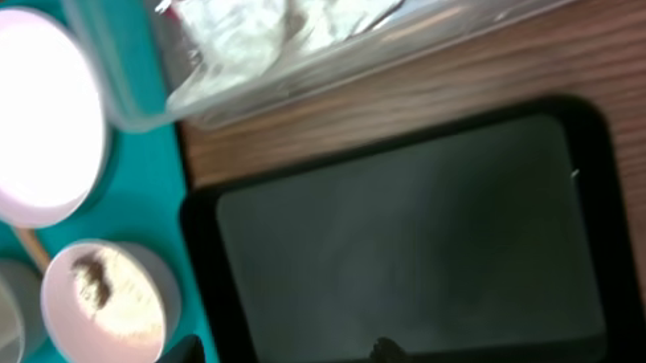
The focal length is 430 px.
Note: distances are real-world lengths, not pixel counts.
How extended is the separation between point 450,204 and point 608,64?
0.392ft

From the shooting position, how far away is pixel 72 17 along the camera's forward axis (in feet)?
0.763

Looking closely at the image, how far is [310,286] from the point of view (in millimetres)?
326

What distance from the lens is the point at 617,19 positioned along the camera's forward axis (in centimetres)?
26.4

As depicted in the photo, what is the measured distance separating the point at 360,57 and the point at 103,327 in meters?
0.312

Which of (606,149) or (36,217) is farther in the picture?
(36,217)

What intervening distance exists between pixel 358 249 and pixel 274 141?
10.1cm

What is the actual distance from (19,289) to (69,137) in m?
0.145

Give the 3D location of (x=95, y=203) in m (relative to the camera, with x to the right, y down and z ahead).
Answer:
(-0.203, 0.019, 0.367)

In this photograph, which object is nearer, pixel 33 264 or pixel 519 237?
pixel 519 237

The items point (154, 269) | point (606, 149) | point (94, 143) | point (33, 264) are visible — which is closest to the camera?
point (606, 149)

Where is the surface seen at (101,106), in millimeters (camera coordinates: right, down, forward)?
(-178, -60, 332)

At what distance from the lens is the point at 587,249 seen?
0.280 meters

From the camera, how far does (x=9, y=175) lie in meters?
0.379

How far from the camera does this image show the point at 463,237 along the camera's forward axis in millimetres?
296

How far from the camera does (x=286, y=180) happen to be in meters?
0.321

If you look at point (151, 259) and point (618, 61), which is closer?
point (618, 61)

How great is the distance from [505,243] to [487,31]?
13.5cm

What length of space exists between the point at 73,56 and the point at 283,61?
7.40 inches

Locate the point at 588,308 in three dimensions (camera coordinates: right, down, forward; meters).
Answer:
(0.168, 0.081, 0.284)

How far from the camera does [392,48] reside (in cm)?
28.9

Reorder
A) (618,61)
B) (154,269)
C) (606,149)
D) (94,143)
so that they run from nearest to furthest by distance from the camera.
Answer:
(606,149), (618,61), (154,269), (94,143)

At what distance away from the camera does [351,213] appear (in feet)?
1.022
